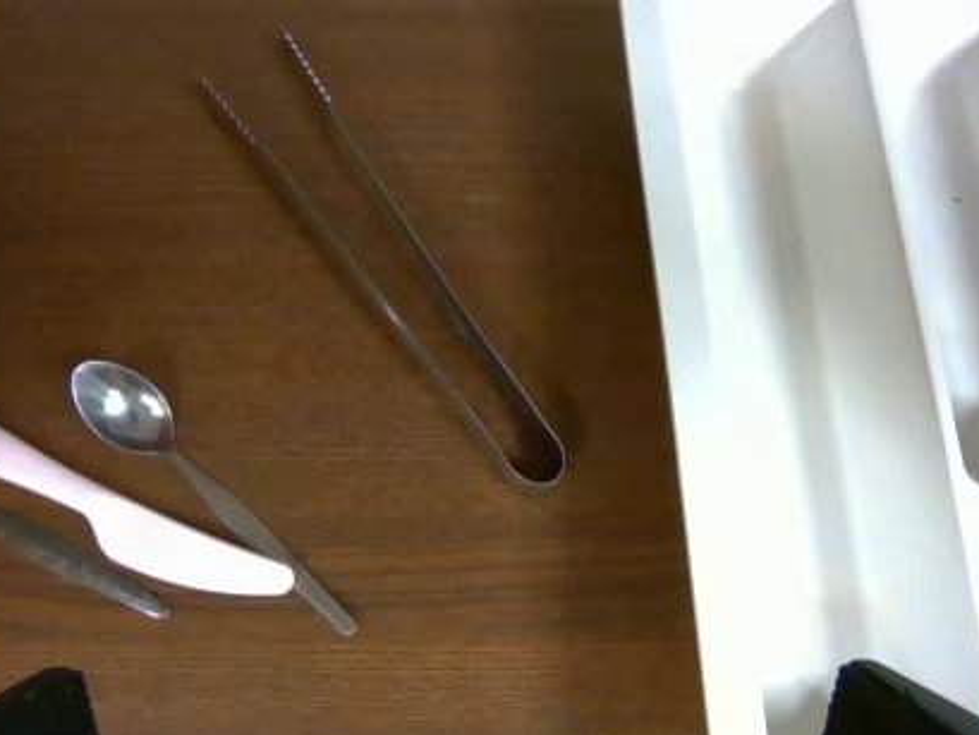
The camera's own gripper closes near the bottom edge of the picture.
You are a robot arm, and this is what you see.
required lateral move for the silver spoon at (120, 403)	left
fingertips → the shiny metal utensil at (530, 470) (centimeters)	21
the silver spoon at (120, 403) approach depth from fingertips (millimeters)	187
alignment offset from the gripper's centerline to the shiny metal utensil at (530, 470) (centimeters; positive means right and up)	2, -7
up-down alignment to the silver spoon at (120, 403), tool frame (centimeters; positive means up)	-4
